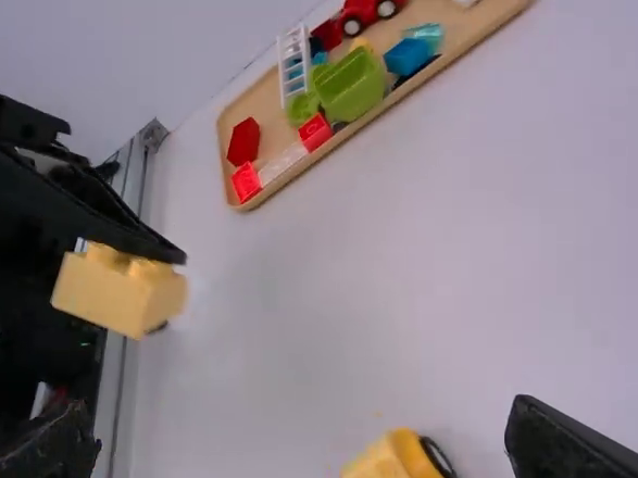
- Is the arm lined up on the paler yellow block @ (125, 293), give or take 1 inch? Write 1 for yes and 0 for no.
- 0
